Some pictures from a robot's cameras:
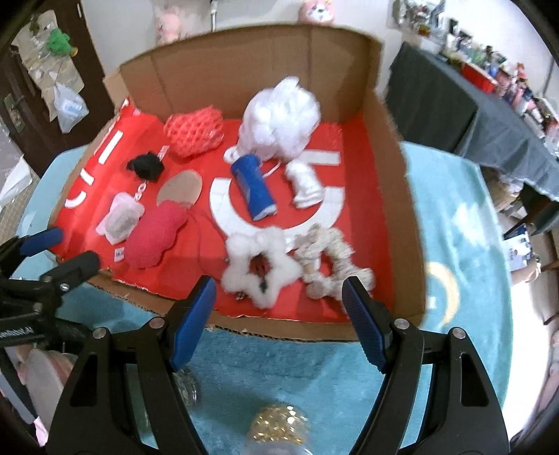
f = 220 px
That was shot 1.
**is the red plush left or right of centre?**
left

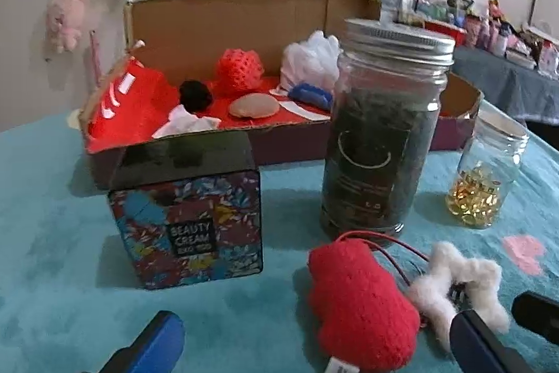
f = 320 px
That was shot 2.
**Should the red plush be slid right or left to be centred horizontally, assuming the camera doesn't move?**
left

